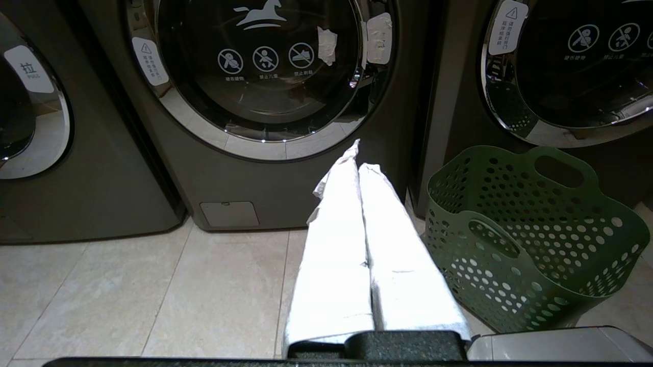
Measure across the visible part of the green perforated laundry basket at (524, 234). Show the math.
Physical size ≈ 40.6 cm
Opposite edges: (451, 159), (594, 306)
Size in pixels = √((594 − 451)² + (306 − 159)²) = 205 px
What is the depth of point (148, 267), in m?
1.029
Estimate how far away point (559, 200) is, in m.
0.757
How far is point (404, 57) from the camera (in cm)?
71.8
